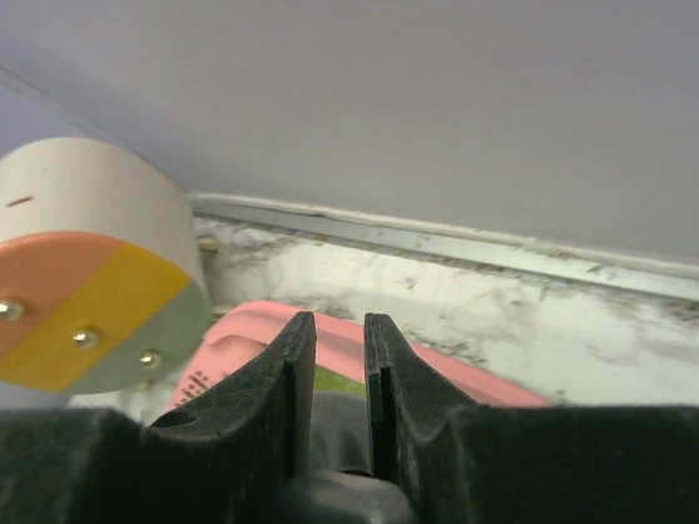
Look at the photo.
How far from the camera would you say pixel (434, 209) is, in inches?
18.1
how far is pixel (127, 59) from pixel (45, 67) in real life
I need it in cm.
17.8
